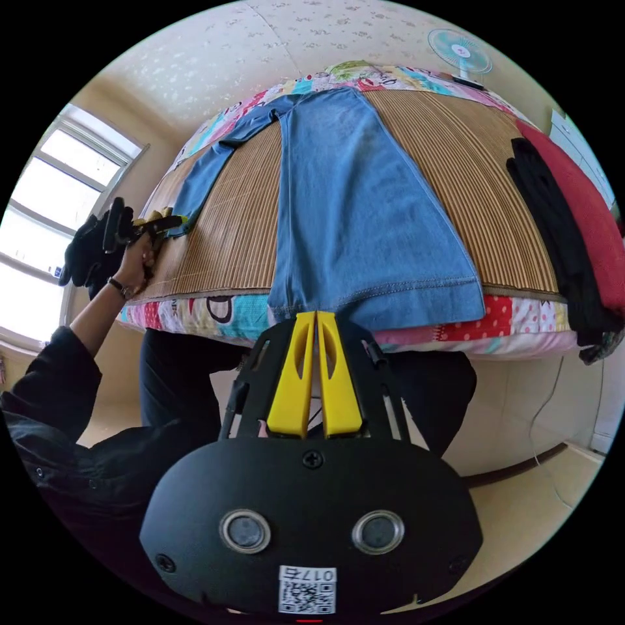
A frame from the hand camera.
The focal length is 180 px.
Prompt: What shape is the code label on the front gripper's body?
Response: Roughly square

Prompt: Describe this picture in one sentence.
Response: A person using hand-held grippers handles a blue denim garment laid out on a bed with a slatted brown mat and a colourful patterned cover, with dark and red cloth items to the right and a window on the left.

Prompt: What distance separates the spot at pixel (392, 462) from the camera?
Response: I'd say 1.6in.

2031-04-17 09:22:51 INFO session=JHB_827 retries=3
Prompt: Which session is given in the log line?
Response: JHB_827

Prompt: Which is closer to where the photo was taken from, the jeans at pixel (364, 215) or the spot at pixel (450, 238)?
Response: The spot at pixel (450, 238), I think.

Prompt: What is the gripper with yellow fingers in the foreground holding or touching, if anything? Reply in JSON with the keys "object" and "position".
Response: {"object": "blue denim garment", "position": "fingertips at its near hem"}

